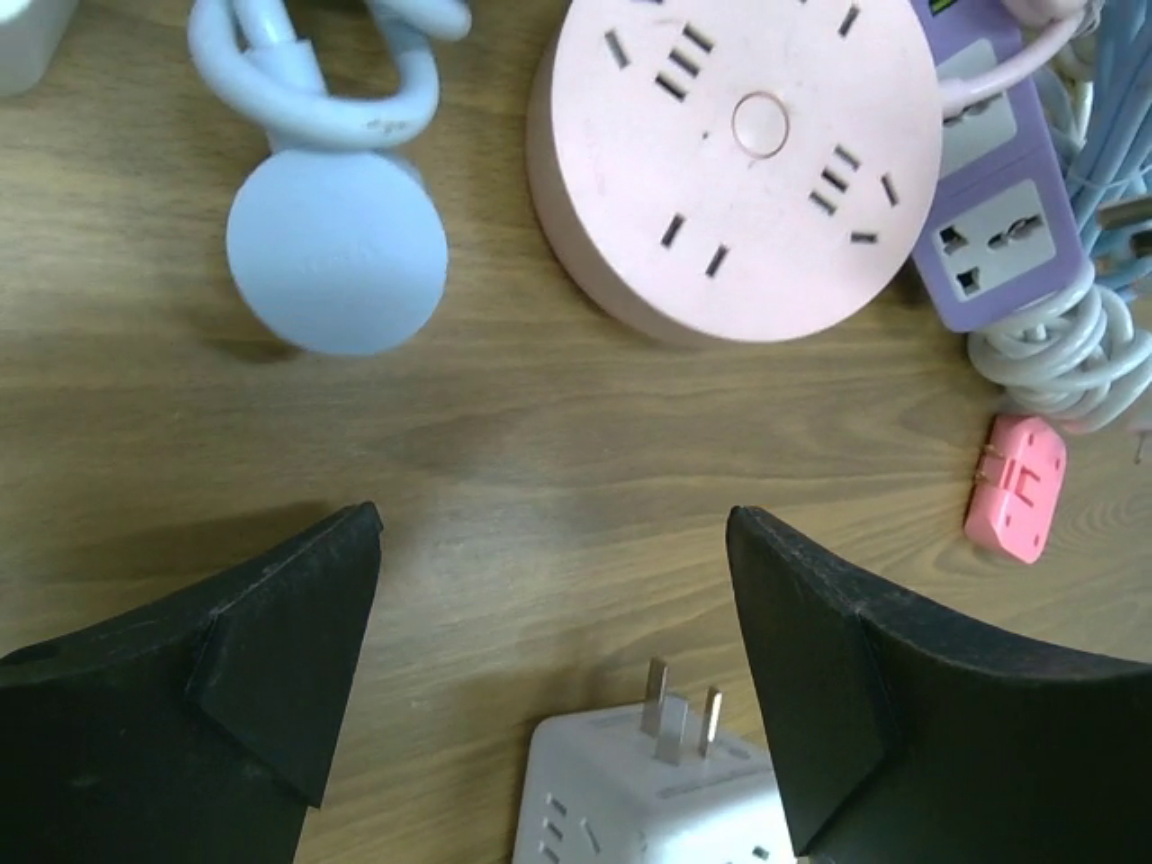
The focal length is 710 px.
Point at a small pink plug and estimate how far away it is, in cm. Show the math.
Location: (1021, 468)
Edges: (1000, 550), (1035, 418)
Size in pixels = √((1035 - 1000)² + (550 - 418)²) = 137 px
Physical size ≈ 6.4 cm
Distance from the camera = focal length · physical size / size in pixels = 710 · 6.4 / 137 = 33.2 cm
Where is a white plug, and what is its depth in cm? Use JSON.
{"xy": [634, 783], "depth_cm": 16.5}
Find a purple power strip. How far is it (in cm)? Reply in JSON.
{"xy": [985, 269], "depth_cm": 24.4}
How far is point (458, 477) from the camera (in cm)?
17.3
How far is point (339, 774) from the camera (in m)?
0.164
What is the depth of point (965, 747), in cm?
6.1
